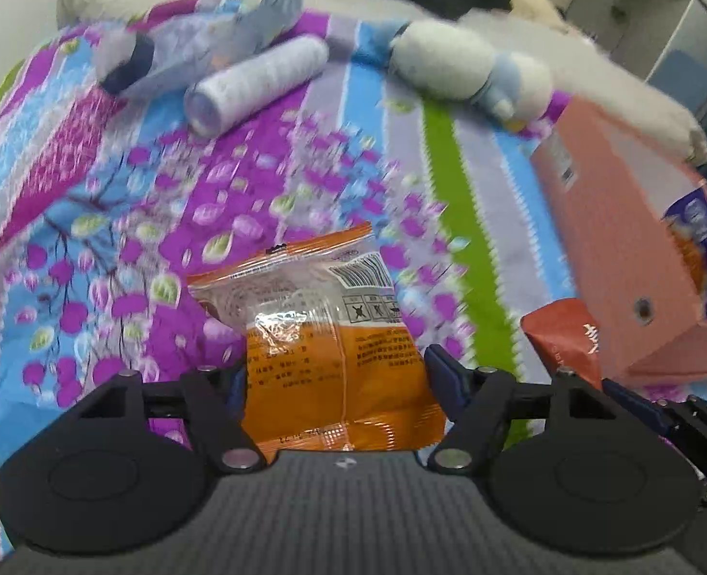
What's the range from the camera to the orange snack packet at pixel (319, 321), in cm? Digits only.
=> 13.5
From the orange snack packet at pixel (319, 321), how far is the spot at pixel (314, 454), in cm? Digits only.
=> 7.4
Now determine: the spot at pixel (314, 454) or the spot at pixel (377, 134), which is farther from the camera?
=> spot at pixel (377, 134)
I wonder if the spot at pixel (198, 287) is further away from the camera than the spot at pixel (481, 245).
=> No
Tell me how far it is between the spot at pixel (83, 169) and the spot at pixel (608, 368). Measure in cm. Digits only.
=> 49.7
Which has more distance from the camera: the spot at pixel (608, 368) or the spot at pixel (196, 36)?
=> spot at pixel (196, 36)
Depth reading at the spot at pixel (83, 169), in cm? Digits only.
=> 24.8
